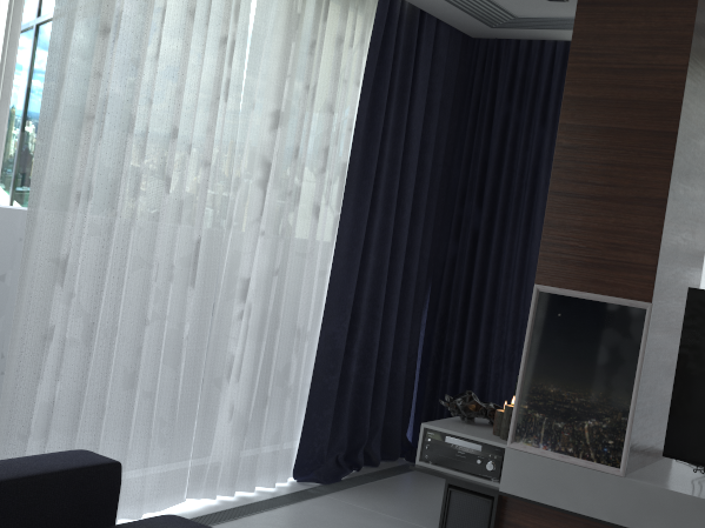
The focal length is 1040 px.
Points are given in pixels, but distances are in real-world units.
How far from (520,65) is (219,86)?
2363 mm

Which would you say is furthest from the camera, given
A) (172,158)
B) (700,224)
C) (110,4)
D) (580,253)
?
(700,224)

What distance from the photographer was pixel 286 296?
5.06m

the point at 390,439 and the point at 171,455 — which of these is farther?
the point at 390,439

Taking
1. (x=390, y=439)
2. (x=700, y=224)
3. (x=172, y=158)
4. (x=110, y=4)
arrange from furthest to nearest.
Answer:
1. (x=390, y=439)
2. (x=700, y=224)
3. (x=172, y=158)
4. (x=110, y=4)

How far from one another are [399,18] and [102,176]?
2.25 metres

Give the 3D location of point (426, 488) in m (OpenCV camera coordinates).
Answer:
(0.40, 1.21, 5.63)

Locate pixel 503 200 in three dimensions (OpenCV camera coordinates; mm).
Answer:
(870, -369, 6052)

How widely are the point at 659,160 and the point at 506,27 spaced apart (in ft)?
5.92

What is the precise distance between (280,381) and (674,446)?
6.03 feet

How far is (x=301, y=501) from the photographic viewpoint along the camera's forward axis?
16.4ft

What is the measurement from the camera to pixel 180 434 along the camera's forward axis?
4.47m

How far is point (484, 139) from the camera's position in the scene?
612cm

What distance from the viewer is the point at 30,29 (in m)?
3.72

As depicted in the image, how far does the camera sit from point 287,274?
4.96 metres

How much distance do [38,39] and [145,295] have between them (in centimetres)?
106

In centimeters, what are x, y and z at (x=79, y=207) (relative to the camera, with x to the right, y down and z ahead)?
(-100, -21, 377)

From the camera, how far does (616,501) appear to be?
4204mm

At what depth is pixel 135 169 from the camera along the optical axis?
157 inches

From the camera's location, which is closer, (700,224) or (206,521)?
(206,521)

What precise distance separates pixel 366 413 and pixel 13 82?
9.29ft

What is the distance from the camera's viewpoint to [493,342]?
605 cm
